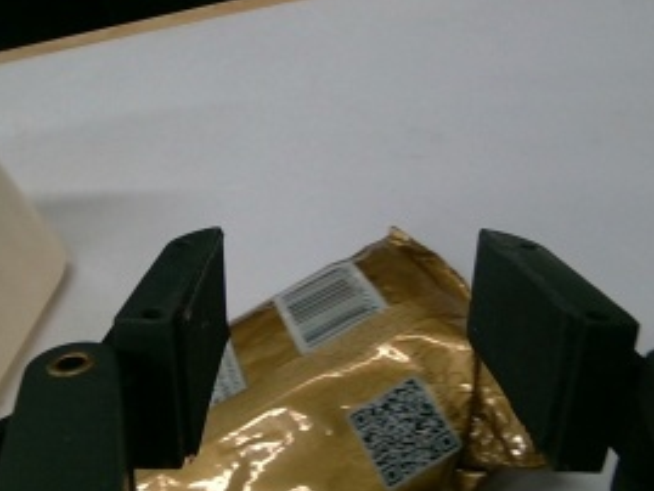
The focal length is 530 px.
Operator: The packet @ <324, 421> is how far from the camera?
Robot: 14.1cm
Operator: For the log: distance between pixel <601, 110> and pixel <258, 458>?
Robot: 19.6cm
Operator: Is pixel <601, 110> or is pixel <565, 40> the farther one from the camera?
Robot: Pixel <565, 40>
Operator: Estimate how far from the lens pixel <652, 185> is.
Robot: 19.5cm
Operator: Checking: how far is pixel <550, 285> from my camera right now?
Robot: 8.1cm
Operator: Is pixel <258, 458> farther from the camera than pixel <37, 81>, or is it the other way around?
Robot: Pixel <37, 81>
